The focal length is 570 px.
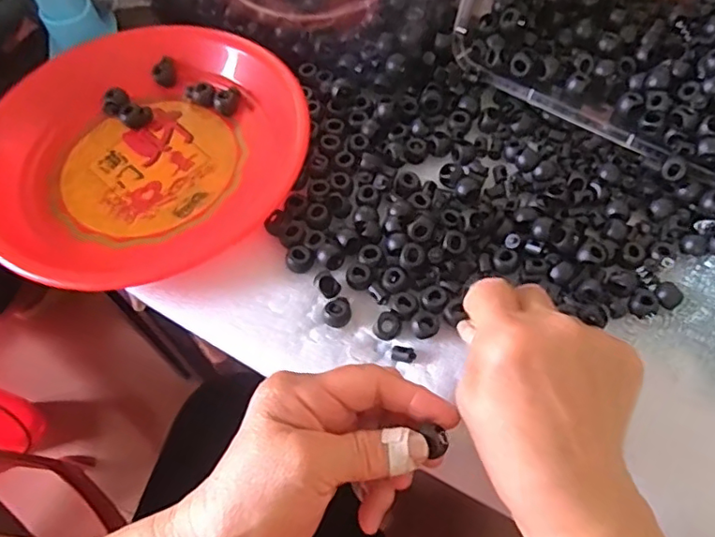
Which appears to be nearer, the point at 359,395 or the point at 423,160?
the point at 359,395

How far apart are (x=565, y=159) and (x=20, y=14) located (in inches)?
17.63

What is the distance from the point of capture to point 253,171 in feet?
1.35

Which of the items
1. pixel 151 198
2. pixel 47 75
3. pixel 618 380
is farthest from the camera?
pixel 47 75

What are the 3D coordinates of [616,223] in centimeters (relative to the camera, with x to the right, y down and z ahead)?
(17.0, -2.8, 37.0)

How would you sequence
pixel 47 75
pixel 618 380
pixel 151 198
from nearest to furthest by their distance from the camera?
pixel 618 380 < pixel 151 198 < pixel 47 75

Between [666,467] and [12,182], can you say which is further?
[12,182]

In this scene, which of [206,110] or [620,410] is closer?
[620,410]

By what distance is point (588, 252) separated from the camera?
0.36m

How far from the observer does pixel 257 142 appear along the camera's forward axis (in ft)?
1.41

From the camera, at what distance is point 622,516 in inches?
9.18

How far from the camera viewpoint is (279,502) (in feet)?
0.79

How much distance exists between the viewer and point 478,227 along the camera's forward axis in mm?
369

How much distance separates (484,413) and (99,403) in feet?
3.35

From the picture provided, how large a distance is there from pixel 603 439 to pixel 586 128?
0.25m

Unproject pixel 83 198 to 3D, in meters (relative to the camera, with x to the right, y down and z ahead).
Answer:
(-0.192, -0.047, 0.421)

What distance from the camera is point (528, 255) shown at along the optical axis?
0.36 m

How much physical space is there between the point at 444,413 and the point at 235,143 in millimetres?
258

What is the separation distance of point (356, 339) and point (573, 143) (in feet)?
0.70

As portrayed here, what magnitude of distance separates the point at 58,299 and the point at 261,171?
0.94 meters

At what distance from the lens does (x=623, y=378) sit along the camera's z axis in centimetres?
25.2

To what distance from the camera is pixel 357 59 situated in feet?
1.46

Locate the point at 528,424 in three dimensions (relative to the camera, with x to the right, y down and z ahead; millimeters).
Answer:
(74, 68, 238)
